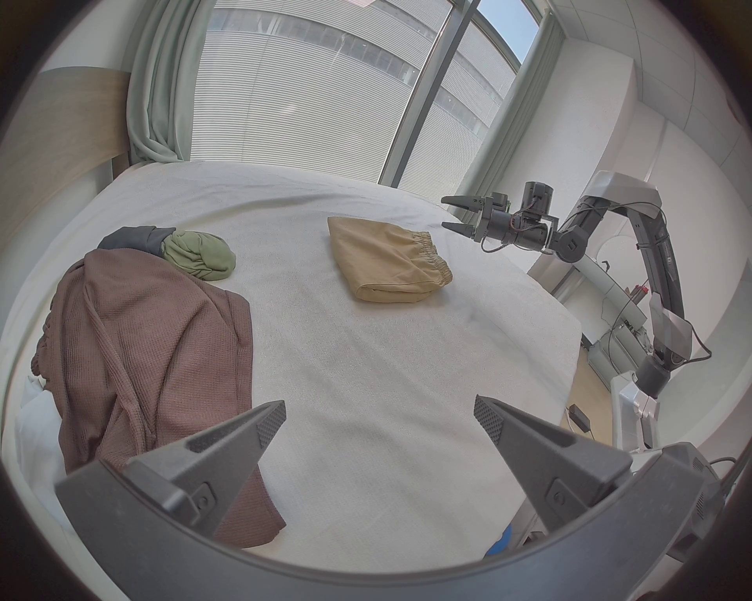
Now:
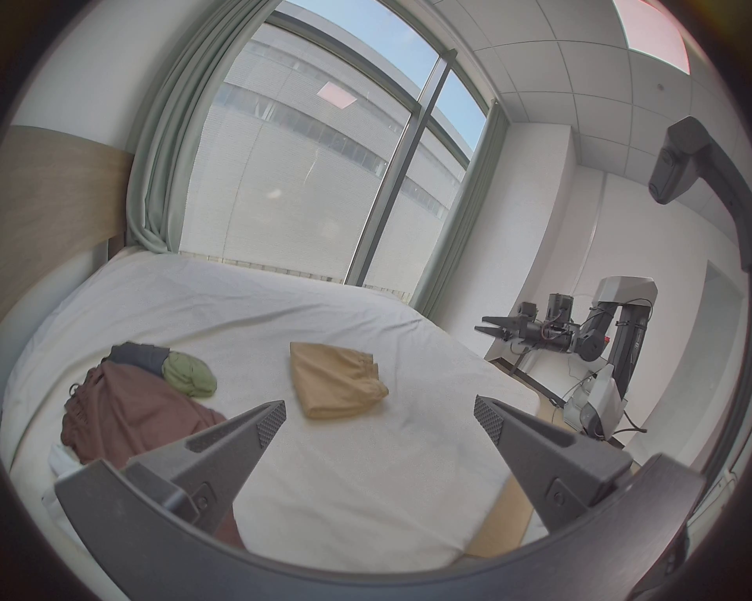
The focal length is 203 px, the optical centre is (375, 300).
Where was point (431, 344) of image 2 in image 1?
[478, 249]
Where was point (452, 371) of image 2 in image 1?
[504, 277]
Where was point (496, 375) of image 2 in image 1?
[543, 293]
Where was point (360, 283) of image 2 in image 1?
[393, 187]
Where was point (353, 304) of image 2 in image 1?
[392, 200]
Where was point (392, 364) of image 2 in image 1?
[444, 257]
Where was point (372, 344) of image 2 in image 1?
hidden
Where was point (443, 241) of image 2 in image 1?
[489, 146]
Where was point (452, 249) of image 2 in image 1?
[498, 157]
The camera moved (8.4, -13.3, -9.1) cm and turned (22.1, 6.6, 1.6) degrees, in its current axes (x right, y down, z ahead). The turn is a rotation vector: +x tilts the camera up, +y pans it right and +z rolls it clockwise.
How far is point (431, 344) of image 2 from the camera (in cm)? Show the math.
In image 1: (478, 249)
Lens distortion: too large to triangulate
Depth by eye: about 106.8 cm
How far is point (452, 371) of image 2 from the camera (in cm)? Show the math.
In image 1: (504, 277)
Lens distortion: too large to triangulate
Depth by eye: about 85.6 cm
